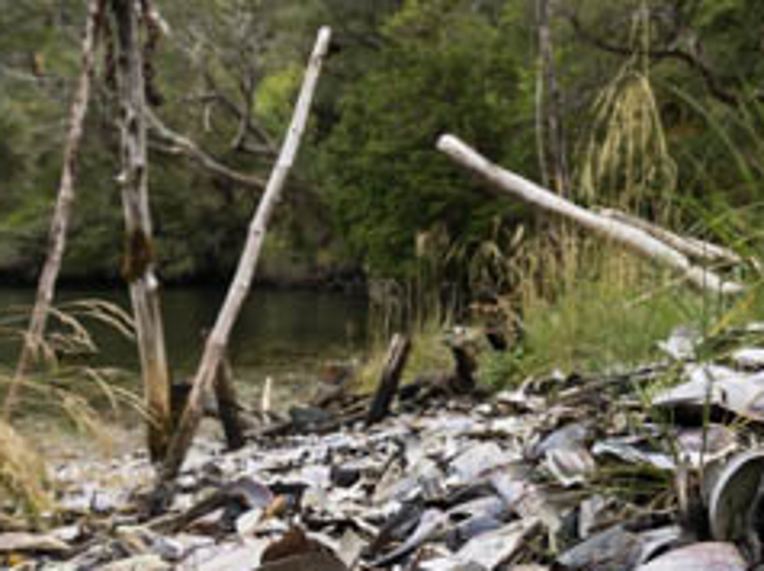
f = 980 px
1. Estimate the distance from the camera to the driftwood stick at [139, 178]. Round it.
The driftwood stick at [139, 178] sits about 6 feet away.
2. Please report the distance between the lens and the fallen branch at [245, 271]. Round it.
Approximately 7 feet.
3. Please estimate how far the fallen branch at [245, 271] lies from the driftwood stick at [139, 178]. Round it.
It comes to 1 foot.
4. does pixel [110, 20] exceed 9 feet in distance from the camera
Reply YES or NO.
NO
